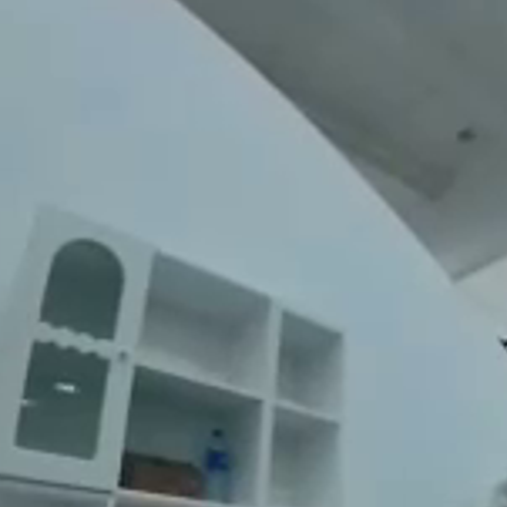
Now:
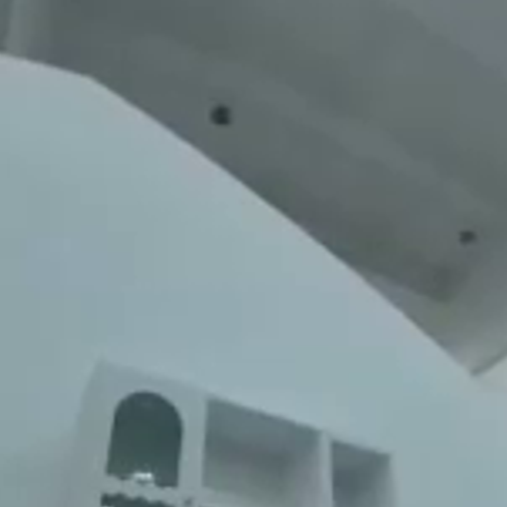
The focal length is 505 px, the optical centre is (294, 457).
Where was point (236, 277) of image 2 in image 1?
[205, 137]
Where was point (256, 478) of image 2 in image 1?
[199, 340]
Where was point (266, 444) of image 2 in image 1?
[213, 307]
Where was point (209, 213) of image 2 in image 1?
[184, 69]
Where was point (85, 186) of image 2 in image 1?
[52, 30]
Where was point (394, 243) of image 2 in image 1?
[387, 133]
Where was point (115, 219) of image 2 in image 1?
[81, 67]
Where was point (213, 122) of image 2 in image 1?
out of view
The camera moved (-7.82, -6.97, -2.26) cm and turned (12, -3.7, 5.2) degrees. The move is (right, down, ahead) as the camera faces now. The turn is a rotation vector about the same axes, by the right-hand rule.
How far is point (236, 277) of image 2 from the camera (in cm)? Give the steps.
In image 1: (205, 137)
Lens distortion: too large to triangulate
Depth ≈ 209.7 cm
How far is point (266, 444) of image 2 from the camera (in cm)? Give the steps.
In image 1: (213, 307)
Lens distortion: small
With the camera's turn undone = (213, 307) rotated by (-12, 3.7, -5.2) degrees = (241, 424)
Parallax in x = 241 - 266 = -25 px
Pixels from centre = 241 - 294 = -53 px
Depth = (focal length * move right - pixels from centre * move ahead) / parallax = (505 * (-7.82) - (-53) * (-2.26)) / (-25) = (-3949.1 - 119.78) / (-25) = -4068.88 / (-25) = 162.8 cm
